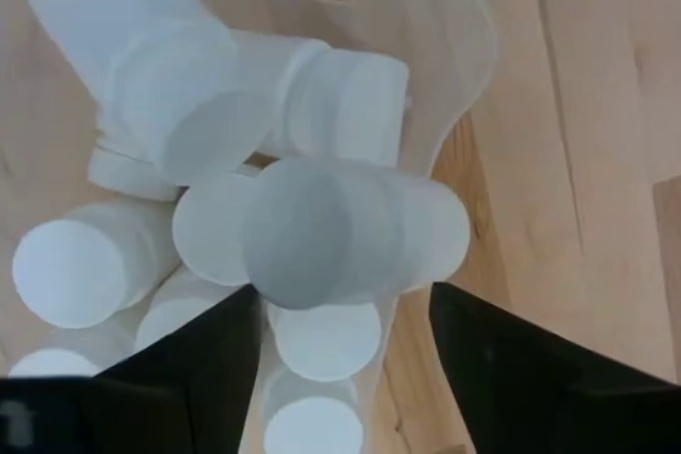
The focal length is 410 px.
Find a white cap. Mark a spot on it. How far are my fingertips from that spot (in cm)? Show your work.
Where the fingertips would meet: at (351, 302), depth ≈ 11.0 cm
White cap: at (213, 203), depth ≈ 12.5 cm
Forward = object depth - fingertip depth = 12.5 - 11.0 = 1.5 cm
Right of the fingertips ≈ -4.1 cm
Down from the fingertips ≈ -2.8 cm
Total distance = √(forward² + right² + down²) = √(1.5² + (-4.1)² + (-2.8)²) = 5.2 cm
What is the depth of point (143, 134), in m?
0.101
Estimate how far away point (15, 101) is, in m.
0.184
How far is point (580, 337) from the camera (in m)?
0.228
